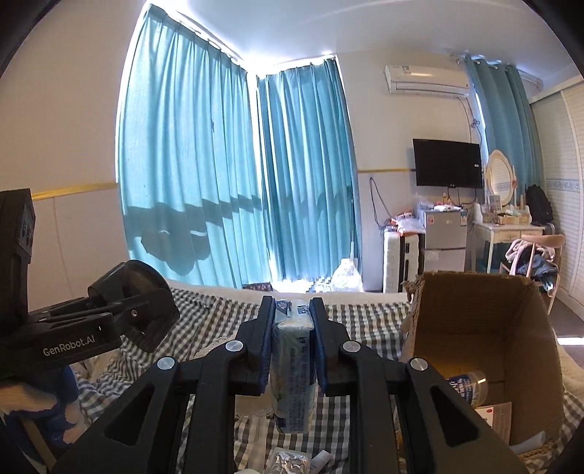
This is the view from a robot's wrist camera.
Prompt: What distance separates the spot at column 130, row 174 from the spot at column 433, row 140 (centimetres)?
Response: Best guess: 222.7 centimetres.

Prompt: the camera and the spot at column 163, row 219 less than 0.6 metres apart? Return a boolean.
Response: False

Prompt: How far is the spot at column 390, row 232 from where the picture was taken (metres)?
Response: 1.684 metres.

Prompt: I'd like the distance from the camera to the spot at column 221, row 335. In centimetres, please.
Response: The spot at column 221, row 335 sits about 46.5 centimetres away.

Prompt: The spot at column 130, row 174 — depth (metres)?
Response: Maybe 0.829 metres.

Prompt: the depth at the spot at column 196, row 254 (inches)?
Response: Roughly 49.1 inches.

